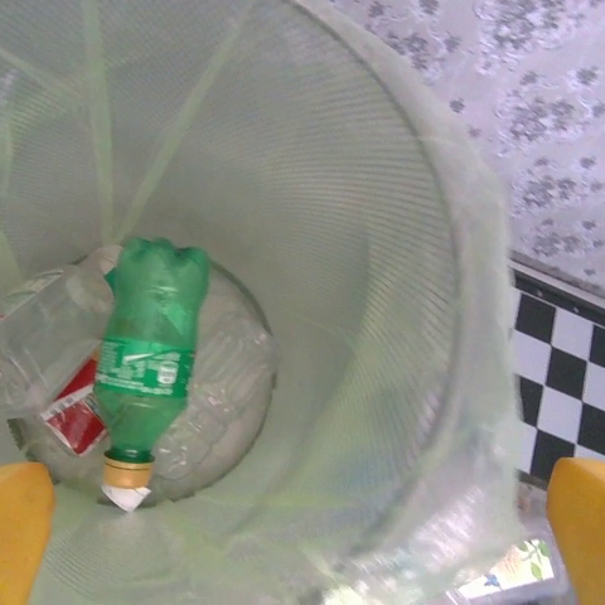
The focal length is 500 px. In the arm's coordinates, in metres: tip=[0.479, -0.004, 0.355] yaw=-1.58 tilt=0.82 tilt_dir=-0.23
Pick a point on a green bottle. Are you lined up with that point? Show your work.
Green bottle: pixel (149, 345)
Going straight down, the gripper lands at: (206, 482)
Gap right in the picture ≈ -0.044 m
Gap up in the picture ≈ 0.074 m
Picture right, in the arm's axes = (cos(yaw), sin(yaw)) = (cos(-1.58), sin(-1.58)) = (-0.009, -1.000)
Picture up, in the arm's axes = (-sin(yaw), cos(yaw)) = (1.000, -0.009)
Move = gap right × picture right + gap up × picture up = -0.044 × (-0.009, -1.000) + 0.074 × (1.000, -0.009) = (0.074, 0.043) m
Target = tip + move = (0.479, -0.004) + (0.074, 0.043) = (0.553, 0.039) m
Length of the move = √(0.074² + 0.043²) = 0.086 m
Lined up (within 0.02 m)? 0.086 ≥ 0.02, so no
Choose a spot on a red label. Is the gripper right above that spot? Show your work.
Red label: pixel (76, 421)
Going straight down, the gripper lands at: (206, 482)
Gap right in the picture ≈ -0.095 m
Gap up in the picture ≈ 0.040 m
Picture right, in the arm's axes = (cos(yaw), sin(yaw)) = (cos(-1.58), sin(-1.58)) = (-0.009, -1.000)
Picture up, in the arm's axes = (-sin(yaw), cos(yaw)) = (1.000, -0.009)
Move = gap right × picture right + gap up × picture up = -0.095 × (-0.009, -1.000) + 0.040 × (1.000, -0.009) = (0.041, 0.095) m
Target = tip + move = (0.479, -0.004) + (0.041, 0.095) = (0.520, 0.091) m
Length of the move = √(0.041² + 0.095²) = 0.103 m
Lined up (within 0.02 m)? 0.103 ≥ 0.02, so no
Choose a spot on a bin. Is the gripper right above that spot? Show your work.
Bin: pixel (475, 251)
Going straight down, the gripper lands at: (206, 482)
Gap right in the picture ≈ 0.070 m
Gap up in the picture ≈ 0.075 m
Picture right, in the arm's axes = (cos(yaw), sin(yaw)) = (cos(-1.58), sin(-1.58)) = (-0.009, -1.000)
Picture up, in the arm's axes = (-sin(yaw), cos(yaw)) = (1.000, -0.009)
Move = gap right × picture right + gap up × picture up = 0.070 × (-0.009, -1.000) + 0.075 × (1.000, -0.009) = (0.074, -0.071) m
Target = tip + move = (0.479, -0.004) + (0.074, -0.071) = (0.553, -0.075) m
Length of the move = √(0.074² + (-0.071)²) = 0.103 m
Lined up (within 0.02 m)? 0.103 ≥ 0.02, so no
